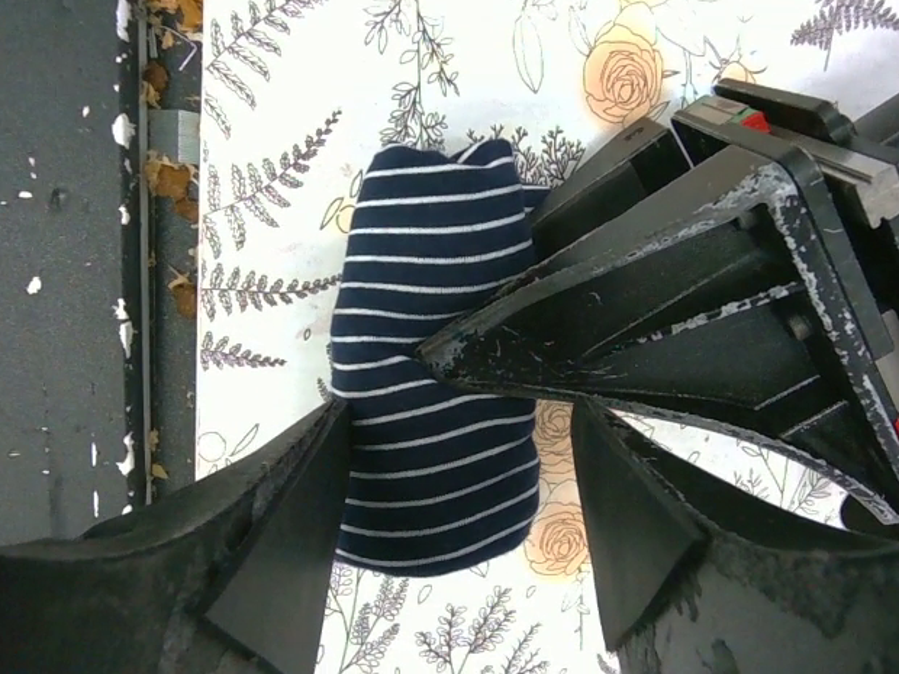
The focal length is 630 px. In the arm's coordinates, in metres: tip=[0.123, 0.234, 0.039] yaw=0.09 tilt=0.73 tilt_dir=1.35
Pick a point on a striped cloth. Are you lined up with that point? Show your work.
Striped cloth: at (442, 489)
Where the gripper would land if lowered vertically: (428, 376)
Offset right in the image: about -0.005 m, after correcting for the viewing angle (in raw pixels, the point is right of the landing spot)
Offset up in the image: about -0.020 m
Image right, in the arm's axes = (cos(yaw), sin(yaw)) = (cos(0.09), sin(0.09)) = (0.996, 0.090)
Image up, in the arm's axes = (-sin(yaw), cos(yaw)) = (-0.090, 0.996)
Move = offset right * image right + offset up * image up = -0.005 * (0.996, 0.090) + (-0.020) * (-0.090, 0.996) = (-0.003, -0.020) m
New position = tip + move = (0.123, 0.234) + (-0.003, -0.020) = (0.120, 0.214) m
Distance to move = sqrt((-0.003)^2 + (-0.020)^2) = 0.02022 m
Lined up (within 0.02 m)? 0.02022 >= 0.02, so no
